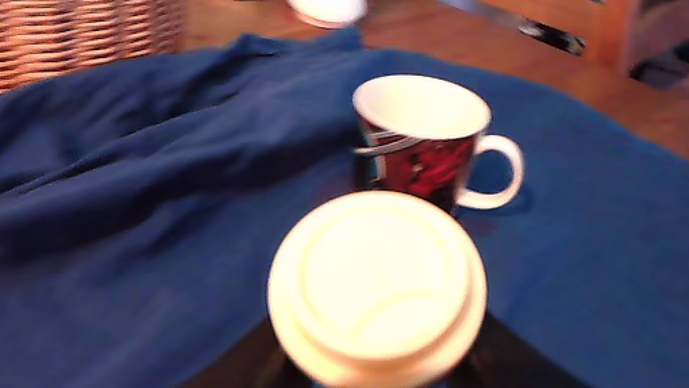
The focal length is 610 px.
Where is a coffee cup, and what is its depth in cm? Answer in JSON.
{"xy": [378, 276], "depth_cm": 9.5}
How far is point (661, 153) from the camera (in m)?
0.44
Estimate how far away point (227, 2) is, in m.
0.68
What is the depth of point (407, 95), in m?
0.40
